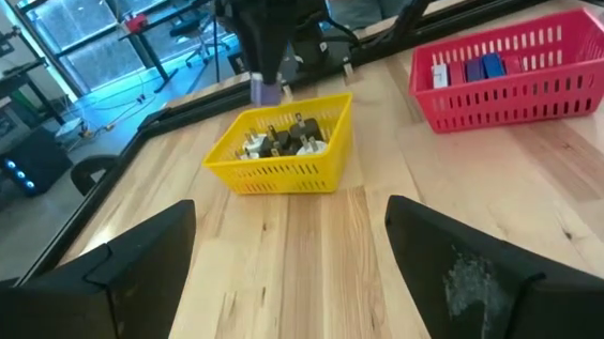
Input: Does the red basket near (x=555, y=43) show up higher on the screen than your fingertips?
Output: Yes.
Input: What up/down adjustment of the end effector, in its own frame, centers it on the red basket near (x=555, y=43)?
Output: Move 3.9 cm up.
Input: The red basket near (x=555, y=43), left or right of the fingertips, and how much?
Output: Best guess: 28.3 cm right.
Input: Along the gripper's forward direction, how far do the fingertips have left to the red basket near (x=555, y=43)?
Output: About 26.6 cm.
